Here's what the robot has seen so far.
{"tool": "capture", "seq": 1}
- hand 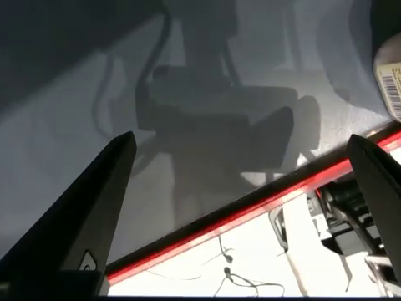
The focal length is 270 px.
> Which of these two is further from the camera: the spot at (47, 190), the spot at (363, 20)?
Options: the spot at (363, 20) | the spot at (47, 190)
the spot at (47, 190)
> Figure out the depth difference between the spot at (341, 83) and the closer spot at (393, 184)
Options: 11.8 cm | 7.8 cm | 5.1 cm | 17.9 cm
7.8 cm
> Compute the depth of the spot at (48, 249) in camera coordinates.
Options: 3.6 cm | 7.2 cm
7.2 cm
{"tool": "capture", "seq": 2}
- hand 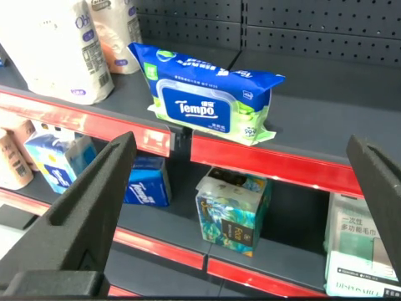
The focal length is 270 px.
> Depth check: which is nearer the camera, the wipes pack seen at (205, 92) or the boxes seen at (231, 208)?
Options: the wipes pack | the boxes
the wipes pack
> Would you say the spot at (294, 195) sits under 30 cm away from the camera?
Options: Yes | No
No
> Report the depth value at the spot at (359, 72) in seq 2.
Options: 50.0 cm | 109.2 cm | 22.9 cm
50.0 cm
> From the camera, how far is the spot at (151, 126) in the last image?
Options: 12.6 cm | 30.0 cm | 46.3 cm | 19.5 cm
46.3 cm
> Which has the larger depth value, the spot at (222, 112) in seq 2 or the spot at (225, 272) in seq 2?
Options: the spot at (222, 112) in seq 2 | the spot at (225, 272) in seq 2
the spot at (225, 272) in seq 2
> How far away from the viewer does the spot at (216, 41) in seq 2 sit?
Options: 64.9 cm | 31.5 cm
64.9 cm
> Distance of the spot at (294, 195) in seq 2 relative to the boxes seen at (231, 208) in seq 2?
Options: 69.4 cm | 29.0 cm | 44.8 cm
29.0 cm
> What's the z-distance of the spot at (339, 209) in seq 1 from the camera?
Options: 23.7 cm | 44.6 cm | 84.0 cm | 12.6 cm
84.0 cm
